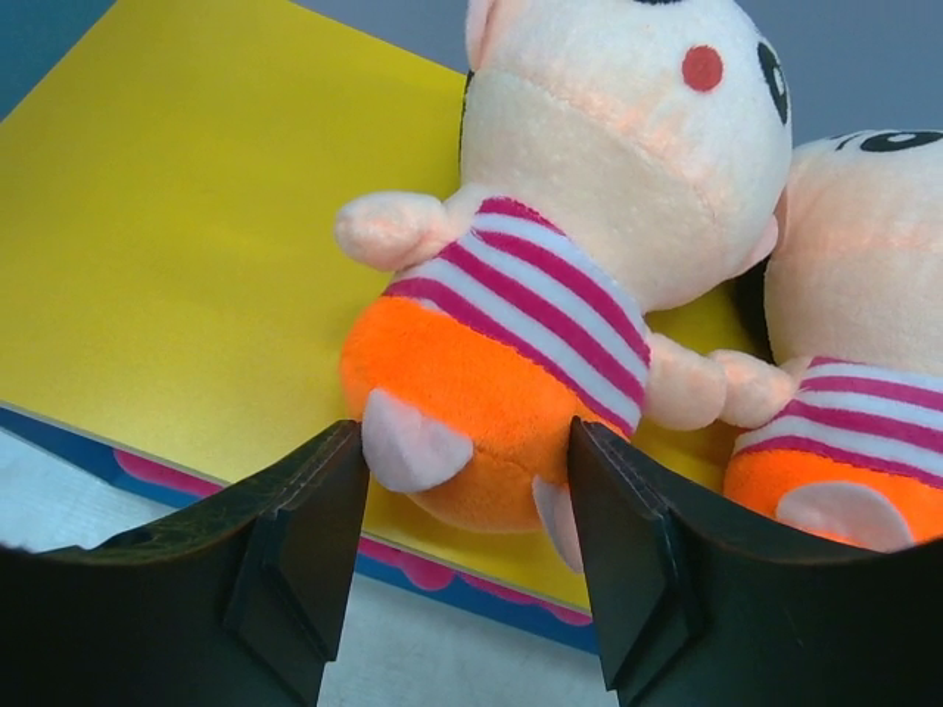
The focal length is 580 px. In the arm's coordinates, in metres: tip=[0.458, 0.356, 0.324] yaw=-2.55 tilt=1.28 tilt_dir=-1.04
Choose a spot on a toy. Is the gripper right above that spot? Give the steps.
Toy: at (626, 131)
Going straight down, the gripper lands at: (457, 424)
Error right in the image ≈ 0.033 m
Error up in the image ≈ 0.063 m
Image right, in the arm's axes = (cos(yaw), sin(yaw)) = (cos(-2.55), sin(-2.55)) = (-0.830, -0.558)
Image up, in the arm's axes = (-sin(yaw), cos(yaw)) = (0.558, -0.830)
Move = error right * image right + error up * image up = 0.033 * (-0.830, -0.558) + 0.063 * (0.558, -0.830) = (0.008, -0.071) m
Target = tip + move = (0.458, 0.356) + (0.008, -0.071) = (0.466, 0.285) m
Length of the move = sqrt(0.008^2 + (-0.071)^2) = 0.071 m
Lined up (within 0.02 m)? 0.071 >= 0.02, so no
